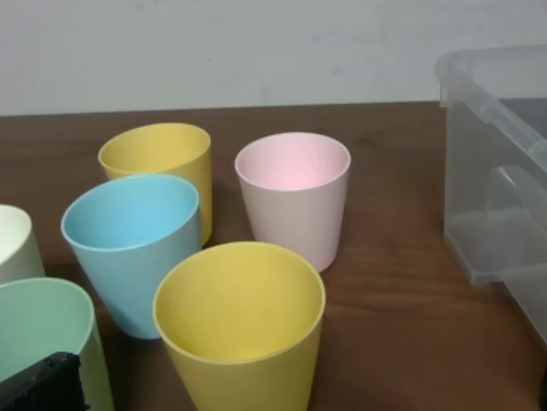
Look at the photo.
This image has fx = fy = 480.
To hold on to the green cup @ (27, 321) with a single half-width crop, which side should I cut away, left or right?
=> Right.
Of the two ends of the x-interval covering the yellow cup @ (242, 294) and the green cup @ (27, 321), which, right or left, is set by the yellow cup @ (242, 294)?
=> Right.
